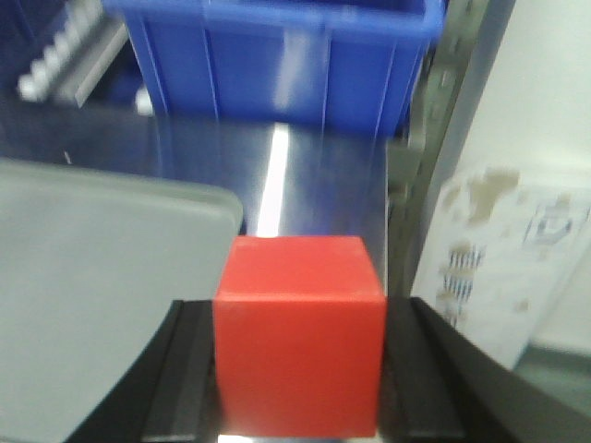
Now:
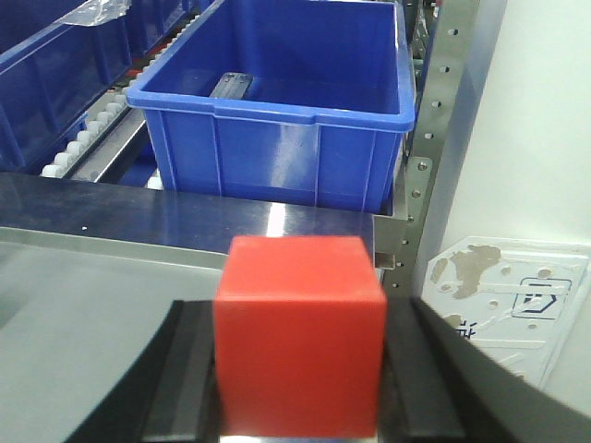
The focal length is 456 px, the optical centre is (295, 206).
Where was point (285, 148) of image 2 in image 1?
[289, 64]
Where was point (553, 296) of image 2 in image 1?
[568, 226]
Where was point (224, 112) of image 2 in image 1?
[217, 19]
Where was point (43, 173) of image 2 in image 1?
[18, 86]
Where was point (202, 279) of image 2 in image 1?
[196, 217]
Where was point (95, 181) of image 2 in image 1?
[77, 97]
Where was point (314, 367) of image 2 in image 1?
moved
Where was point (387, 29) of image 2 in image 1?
out of view
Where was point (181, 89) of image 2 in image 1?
out of view
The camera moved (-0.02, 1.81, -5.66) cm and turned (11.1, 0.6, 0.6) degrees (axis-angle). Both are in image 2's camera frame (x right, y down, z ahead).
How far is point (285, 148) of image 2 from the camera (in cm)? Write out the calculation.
Same point in image 1: (289, 64)
Lens distortion: small
Without the rotation = (289, 64) rotated by (-11.1, -0.6, -0.6) degrees = (284, 157)
Disparity in y = 157 − 148 = 9 px, too small to triangulate
Estimated depth ≈ 57.9 cm
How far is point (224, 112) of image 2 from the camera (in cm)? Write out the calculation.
Same point in image 1: (217, 19)
Lens distortion: small
Without the rotation = (217, 19) rotated by (-11.1, -0.6, -0.6) degrees = (215, 116)
Disparity in x = 215 − 224 = -9 px, too small to triangulate
Estimated depth ≈ 55.1 cm
